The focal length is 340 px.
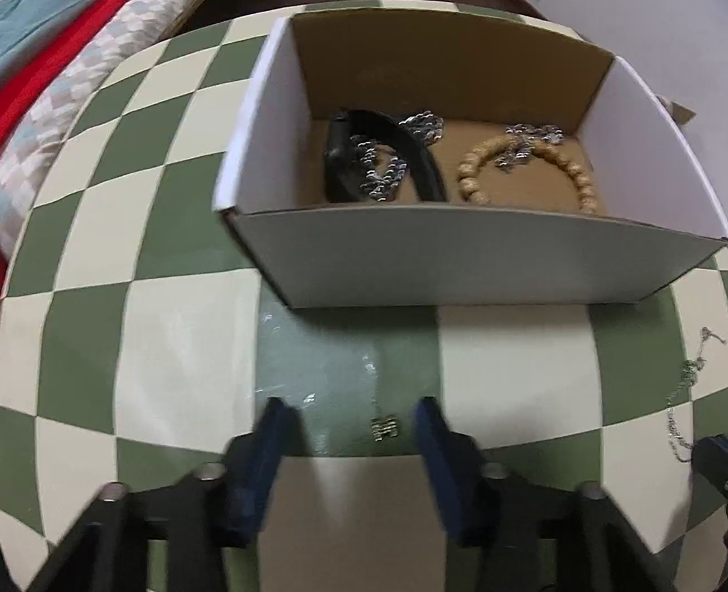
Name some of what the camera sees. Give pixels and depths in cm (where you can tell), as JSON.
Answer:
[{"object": "green-and-cream checkered tabletop", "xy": [180, 338], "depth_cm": 13.8}, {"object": "tan wooden bead bracelet", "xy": [471, 174]}, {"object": "black strap-like band", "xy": [342, 160]}, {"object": "small metallic glint", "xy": [386, 426], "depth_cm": 12.4}]

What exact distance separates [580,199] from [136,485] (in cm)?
26.8

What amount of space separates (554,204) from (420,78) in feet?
0.32

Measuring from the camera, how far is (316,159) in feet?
0.55

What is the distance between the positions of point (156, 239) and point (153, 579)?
0.578ft

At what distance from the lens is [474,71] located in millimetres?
147

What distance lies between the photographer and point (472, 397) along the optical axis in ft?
0.42

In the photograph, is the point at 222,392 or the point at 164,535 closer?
the point at 164,535

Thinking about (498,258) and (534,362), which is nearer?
(498,258)

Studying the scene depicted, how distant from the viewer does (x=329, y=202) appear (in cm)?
15.8

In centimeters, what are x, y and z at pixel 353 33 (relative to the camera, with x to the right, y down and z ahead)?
(-0.4, -12.6, 12.9)

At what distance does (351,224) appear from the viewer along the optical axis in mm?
82

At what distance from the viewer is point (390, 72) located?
0.15 m

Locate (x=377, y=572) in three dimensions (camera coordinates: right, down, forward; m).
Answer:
(0.007, 0.108, 0.103)

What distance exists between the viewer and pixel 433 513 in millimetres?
111

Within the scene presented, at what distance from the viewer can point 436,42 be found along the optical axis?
0.13m

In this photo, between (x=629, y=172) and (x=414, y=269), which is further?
(x=629, y=172)

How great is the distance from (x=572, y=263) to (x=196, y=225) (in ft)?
0.55
